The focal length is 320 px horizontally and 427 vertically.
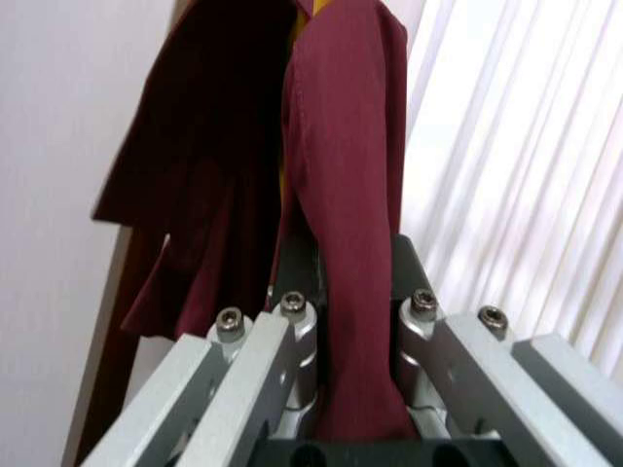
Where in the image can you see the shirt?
[342,194]

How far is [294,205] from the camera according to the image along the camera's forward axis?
0.130m
